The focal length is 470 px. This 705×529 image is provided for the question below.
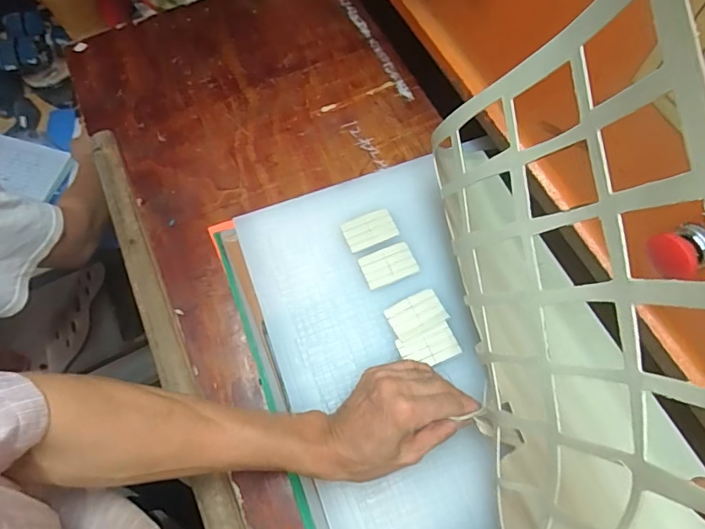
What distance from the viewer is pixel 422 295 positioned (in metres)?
0.508

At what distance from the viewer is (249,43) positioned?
0.714 m

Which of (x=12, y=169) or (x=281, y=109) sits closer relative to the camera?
(x=281, y=109)

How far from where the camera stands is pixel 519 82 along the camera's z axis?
0.319 metres

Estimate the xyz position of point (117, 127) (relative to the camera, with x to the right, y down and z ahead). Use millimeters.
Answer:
(-325, -189, 653)

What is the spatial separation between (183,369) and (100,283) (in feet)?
3.099

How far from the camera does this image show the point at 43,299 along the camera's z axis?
124.9 cm

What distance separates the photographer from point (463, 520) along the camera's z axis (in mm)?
415

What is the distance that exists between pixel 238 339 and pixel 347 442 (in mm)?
200

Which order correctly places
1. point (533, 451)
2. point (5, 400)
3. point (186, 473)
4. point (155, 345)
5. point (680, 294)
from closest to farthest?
1. point (680, 294)
2. point (5, 400)
3. point (186, 473)
4. point (533, 451)
5. point (155, 345)

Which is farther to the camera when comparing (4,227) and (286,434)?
(4,227)

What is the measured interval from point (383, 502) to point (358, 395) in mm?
106

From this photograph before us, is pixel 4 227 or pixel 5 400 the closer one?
pixel 5 400

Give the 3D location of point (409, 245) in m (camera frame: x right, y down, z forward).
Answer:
(0.064, -0.021, 0.533)

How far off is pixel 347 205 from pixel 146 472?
0.335 meters

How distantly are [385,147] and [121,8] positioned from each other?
0.690 meters

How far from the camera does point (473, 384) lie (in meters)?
0.462

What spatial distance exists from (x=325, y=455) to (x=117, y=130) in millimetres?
524

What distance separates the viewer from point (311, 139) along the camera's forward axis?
0.645m

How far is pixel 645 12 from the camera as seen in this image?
0.225 metres

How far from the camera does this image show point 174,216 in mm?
593

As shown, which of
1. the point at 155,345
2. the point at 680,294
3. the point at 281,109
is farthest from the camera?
the point at 281,109

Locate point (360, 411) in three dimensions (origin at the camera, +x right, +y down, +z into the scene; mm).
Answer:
(7, 124, 399)
